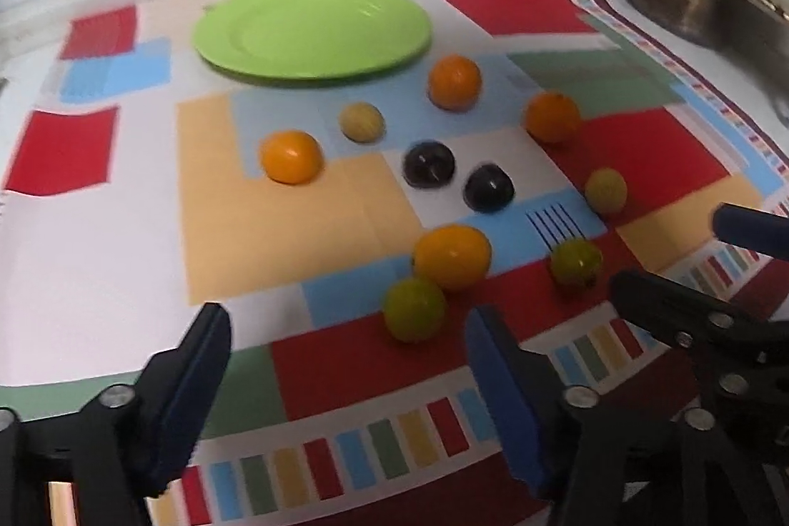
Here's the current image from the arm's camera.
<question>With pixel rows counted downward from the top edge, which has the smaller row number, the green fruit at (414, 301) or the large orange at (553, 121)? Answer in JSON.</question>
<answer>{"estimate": "the large orange"}</answer>
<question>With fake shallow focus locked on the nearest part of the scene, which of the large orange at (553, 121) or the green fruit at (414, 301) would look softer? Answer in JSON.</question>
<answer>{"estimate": "the large orange"}</answer>
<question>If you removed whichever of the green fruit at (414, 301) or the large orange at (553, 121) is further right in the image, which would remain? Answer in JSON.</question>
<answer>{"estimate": "the green fruit"}</answer>
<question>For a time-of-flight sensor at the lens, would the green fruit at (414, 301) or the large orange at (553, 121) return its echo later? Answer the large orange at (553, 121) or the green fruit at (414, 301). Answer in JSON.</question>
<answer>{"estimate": "the large orange"}</answer>
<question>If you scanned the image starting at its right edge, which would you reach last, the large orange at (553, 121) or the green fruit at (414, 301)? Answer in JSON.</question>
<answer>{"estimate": "the green fruit"}</answer>
